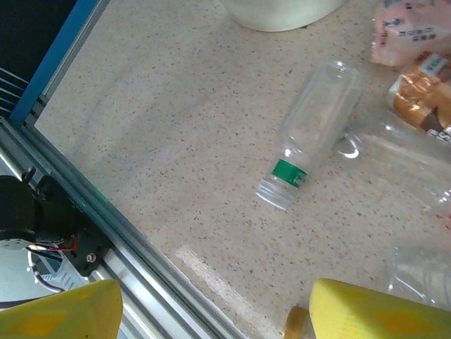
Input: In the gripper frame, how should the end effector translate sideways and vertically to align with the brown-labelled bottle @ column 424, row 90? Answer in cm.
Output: right by 18.9 centimeters; up by 3.1 centimeters
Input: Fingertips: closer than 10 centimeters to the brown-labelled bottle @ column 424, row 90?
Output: no
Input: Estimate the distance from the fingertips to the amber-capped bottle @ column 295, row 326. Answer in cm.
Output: 23.1 centimeters
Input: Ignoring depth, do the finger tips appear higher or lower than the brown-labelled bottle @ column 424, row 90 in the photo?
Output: lower
